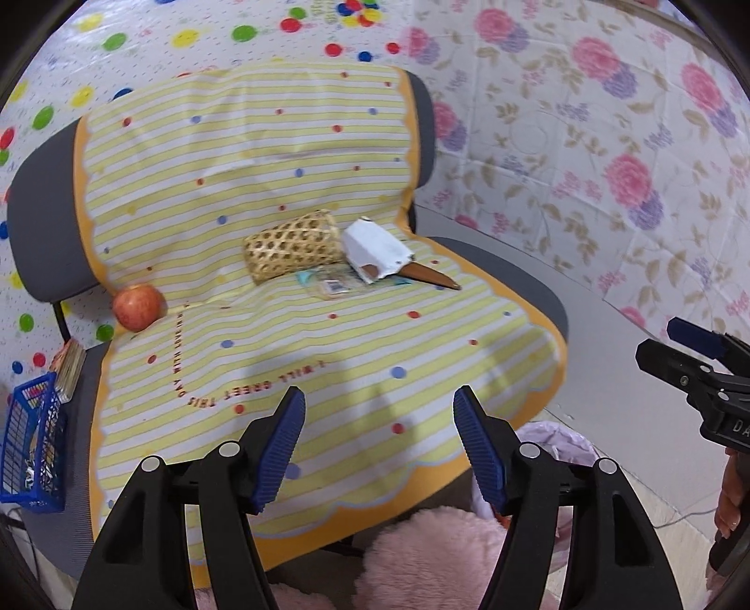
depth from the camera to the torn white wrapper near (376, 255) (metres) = 0.414
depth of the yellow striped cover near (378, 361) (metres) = 0.288
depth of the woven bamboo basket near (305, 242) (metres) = 0.384
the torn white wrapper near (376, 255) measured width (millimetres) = 76
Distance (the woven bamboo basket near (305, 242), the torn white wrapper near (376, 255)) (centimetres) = 10.3
